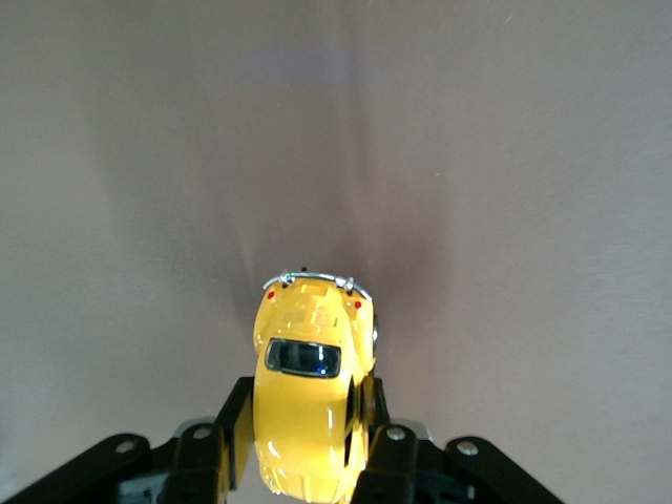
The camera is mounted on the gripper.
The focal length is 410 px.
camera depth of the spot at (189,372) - 21.4 centimetres
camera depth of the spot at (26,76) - 18.0 centimetres
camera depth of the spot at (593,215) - 13.6 centimetres
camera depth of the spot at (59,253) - 21.2 centimetres
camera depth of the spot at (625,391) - 15.2 centimetres
